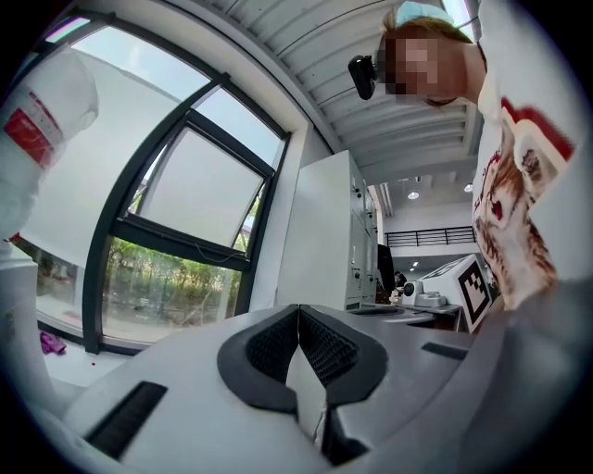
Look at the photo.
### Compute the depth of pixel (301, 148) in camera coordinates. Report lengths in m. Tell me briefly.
Measured from the camera, pixel (301, 148) is 1.189 m away.

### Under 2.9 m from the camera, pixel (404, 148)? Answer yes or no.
yes

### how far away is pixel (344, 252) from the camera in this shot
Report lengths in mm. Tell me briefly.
From the viewpoint of this photo, pixel (344, 252) is 620 mm away.

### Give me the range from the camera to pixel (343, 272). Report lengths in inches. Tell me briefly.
The estimated depth of pixel (343, 272) from the camera is 23.2 in.

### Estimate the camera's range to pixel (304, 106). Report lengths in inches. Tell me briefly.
The z-distance from the camera to pixel (304, 106) is 48.0 in.

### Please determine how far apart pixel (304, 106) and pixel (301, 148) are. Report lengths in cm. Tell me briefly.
The actual distance between pixel (304, 106) and pixel (301, 148) is close to 61.2 cm.

